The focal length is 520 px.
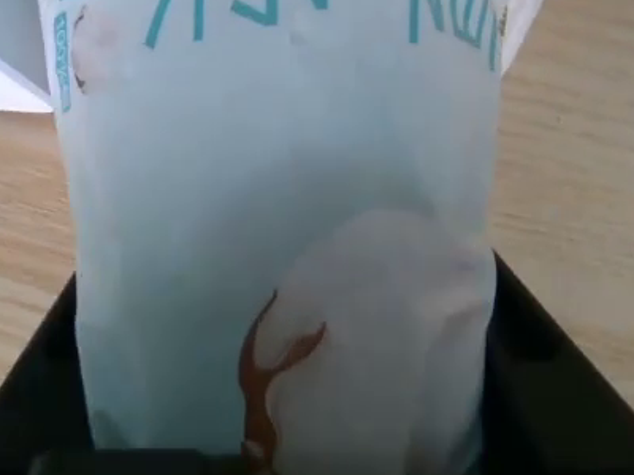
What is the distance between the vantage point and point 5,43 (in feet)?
0.33

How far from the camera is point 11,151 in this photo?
0.14 metres

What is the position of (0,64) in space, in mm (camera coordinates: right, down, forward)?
(-68, -37, 101)

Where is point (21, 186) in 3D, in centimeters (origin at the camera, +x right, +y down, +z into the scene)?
(-8.4, -1.4, 13.6)

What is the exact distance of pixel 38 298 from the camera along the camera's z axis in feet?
0.45

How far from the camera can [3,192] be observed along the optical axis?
0.445 feet

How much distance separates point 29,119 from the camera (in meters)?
0.14

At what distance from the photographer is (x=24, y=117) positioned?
13.5 cm

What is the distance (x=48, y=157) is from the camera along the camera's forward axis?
13.6 cm

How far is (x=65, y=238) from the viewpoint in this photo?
138mm
